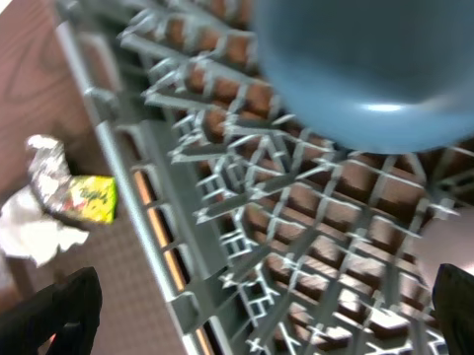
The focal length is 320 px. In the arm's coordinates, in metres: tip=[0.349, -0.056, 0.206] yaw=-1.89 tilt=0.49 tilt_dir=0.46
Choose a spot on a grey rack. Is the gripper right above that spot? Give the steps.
Grey rack: pixel (278, 217)
Where the gripper would land: (354, 196)
Offset right in the picture ≈ -0.066 m
Offset up in the picture ≈ -0.022 m
Picture right, in the arm's axes = (cos(yaw), sin(yaw)) = (cos(-1.89), sin(-1.89)) = (-0.314, -0.949)
Picture up, in the arm's axes = (-sin(yaw), cos(yaw)) = (0.949, -0.314)
Move = offset right · picture right + offset up · picture up = -0.066 · (-0.314, -0.949) + (-0.022) · (0.949, -0.314) = (0.000, 0.070) m
New position = tip + move = (0.349, -0.056) + (0.000, 0.070) = (0.349, 0.014) m
Length of the move = √(0.000² + 0.070²) = 0.070 m
Lined up (within 0.02 m)? 0.070 ≥ 0.02, so no
